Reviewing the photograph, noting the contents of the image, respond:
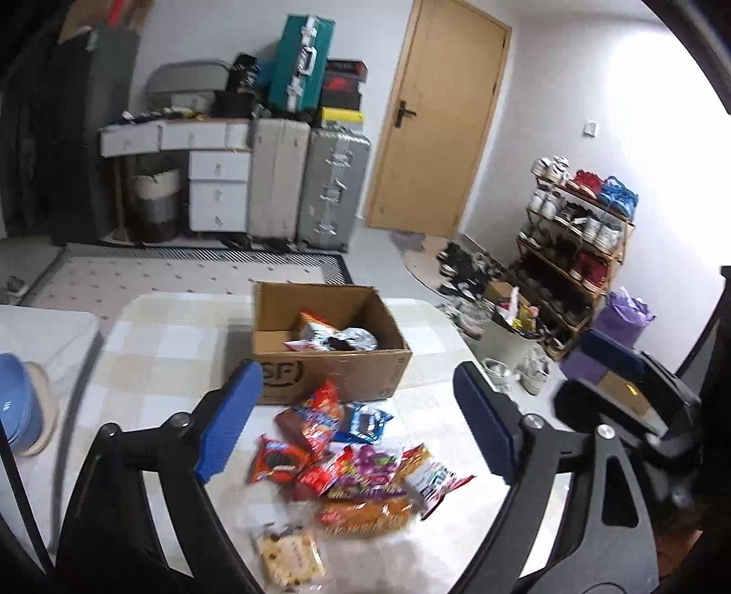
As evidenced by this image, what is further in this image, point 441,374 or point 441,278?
point 441,278

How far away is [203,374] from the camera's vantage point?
42.3 cm

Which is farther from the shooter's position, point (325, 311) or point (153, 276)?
point (153, 276)

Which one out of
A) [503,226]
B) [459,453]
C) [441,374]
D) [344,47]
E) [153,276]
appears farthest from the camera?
[503,226]

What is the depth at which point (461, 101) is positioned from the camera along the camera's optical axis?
2059 millimetres

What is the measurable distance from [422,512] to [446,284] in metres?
1.772

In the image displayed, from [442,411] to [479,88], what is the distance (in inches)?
110.13

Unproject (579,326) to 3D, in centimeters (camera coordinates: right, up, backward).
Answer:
(138.3, -24.9, -136.3)

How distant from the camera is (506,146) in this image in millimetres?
2175

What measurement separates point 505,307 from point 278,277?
1.292 m

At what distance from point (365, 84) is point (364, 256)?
4.654 ft

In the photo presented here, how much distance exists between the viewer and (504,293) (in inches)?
66.13

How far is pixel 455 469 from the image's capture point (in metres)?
0.365

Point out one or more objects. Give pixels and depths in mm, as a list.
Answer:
- patterned rug (183, 274): 1439 mm
- shoe rack (576, 238): 1376 mm
- wooden door (439, 124): 2159 mm
- checked table (160, 347): 435 mm
- open cardboard box (329, 370): 388 mm

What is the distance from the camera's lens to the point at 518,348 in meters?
1.153

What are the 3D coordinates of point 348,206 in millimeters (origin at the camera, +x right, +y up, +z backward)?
(-75, 555, -1883)

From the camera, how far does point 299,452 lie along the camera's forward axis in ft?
1.086

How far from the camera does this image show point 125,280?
123.2 centimetres
